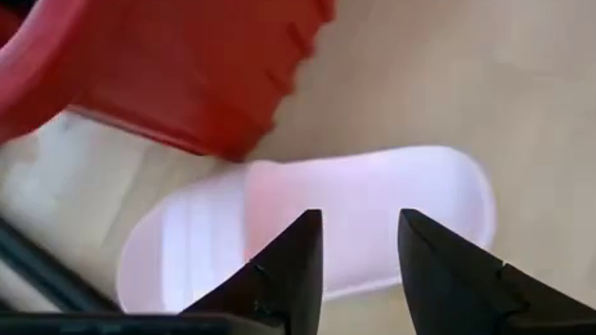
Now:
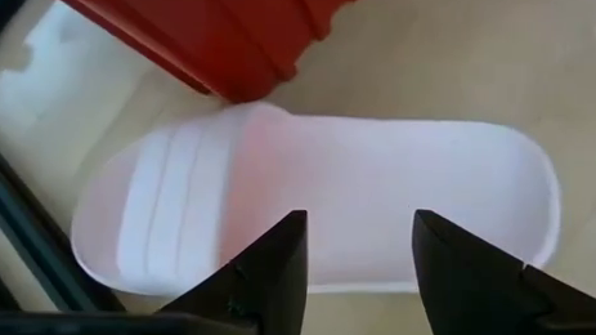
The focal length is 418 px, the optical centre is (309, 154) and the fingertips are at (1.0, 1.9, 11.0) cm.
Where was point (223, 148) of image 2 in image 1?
[235, 200]
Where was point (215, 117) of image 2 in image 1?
[220, 177]
